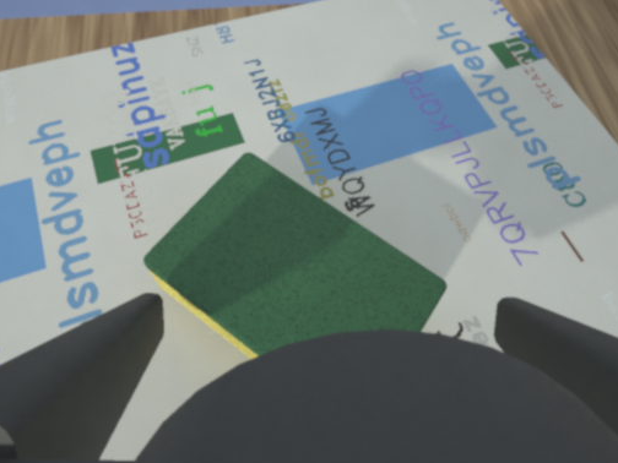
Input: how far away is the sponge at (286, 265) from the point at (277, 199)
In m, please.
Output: 0.027 metres
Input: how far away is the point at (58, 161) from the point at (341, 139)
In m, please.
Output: 0.133 metres
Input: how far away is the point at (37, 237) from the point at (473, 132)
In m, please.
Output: 0.209 metres
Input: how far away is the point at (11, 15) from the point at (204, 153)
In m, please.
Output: 1.211 metres
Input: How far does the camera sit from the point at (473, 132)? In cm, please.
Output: 22.9 centimetres
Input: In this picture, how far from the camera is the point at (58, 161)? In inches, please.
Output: 7.9 inches
